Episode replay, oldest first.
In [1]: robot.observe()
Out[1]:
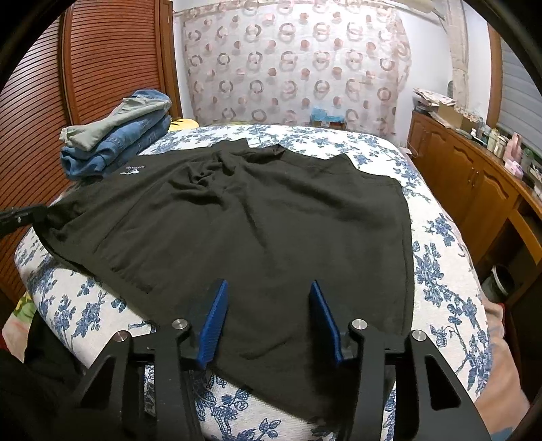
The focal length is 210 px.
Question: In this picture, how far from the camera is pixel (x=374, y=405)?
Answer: 0.040 meters

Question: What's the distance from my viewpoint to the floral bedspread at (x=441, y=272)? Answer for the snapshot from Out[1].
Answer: 0.143 meters

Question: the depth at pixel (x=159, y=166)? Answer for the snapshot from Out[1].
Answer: 0.278 meters

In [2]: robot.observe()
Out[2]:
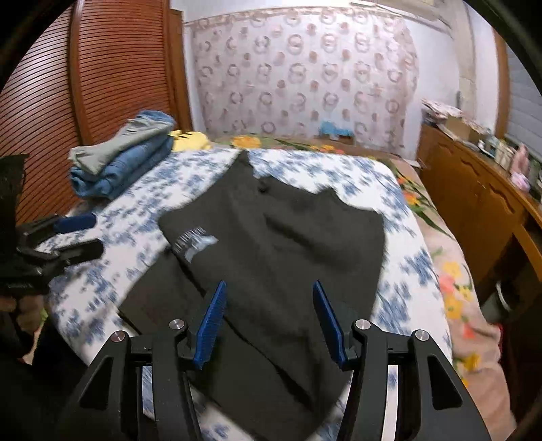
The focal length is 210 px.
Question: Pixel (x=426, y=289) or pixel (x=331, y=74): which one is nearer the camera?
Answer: pixel (x=426, y=289)

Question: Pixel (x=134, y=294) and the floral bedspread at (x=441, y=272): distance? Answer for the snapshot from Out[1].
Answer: 0.258 meters

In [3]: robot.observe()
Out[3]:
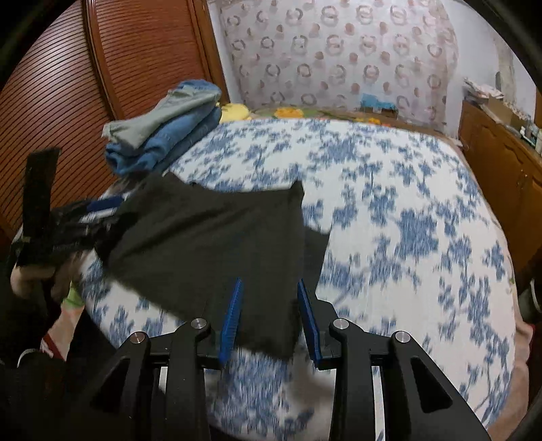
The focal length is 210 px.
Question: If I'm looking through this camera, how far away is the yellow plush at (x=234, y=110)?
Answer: 1.068 meters

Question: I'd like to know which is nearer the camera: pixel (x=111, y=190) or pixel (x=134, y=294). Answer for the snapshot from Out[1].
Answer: pixel (x=134, y=294)

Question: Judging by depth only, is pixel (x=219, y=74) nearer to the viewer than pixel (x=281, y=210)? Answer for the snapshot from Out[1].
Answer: no

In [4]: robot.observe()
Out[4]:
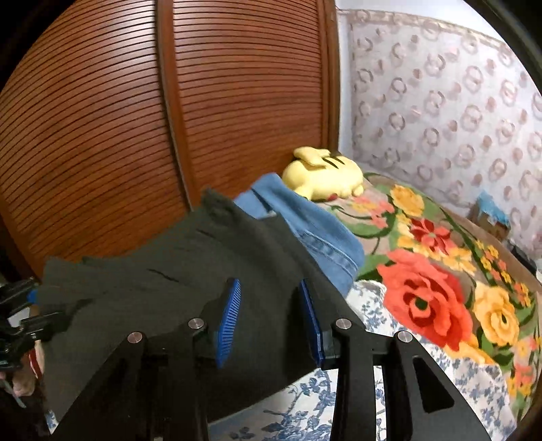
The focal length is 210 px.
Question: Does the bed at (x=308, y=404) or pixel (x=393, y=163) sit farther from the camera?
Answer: pixel (x=393, y=163)

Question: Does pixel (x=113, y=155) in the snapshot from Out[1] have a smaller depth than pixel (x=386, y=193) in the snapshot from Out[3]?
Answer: no

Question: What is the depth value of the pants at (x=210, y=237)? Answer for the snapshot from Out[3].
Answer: 0.197 meters

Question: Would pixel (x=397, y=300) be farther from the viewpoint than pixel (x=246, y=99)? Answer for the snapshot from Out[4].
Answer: no

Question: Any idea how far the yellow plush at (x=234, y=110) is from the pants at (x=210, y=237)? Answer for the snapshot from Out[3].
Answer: 1.142 meters

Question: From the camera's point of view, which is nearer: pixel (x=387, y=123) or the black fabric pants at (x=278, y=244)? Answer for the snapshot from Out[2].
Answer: the black fabric pants at (x=278, y=244)

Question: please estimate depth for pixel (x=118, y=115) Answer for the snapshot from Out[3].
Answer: 0.619 meters

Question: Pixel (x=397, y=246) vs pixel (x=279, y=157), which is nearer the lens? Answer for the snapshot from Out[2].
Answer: pixel (x=397, y=246)

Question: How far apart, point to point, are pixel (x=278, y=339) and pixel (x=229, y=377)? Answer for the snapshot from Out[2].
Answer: 0.051 meters

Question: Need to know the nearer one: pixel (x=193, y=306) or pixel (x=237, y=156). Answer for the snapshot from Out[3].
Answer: pixel (x=193, y=306)

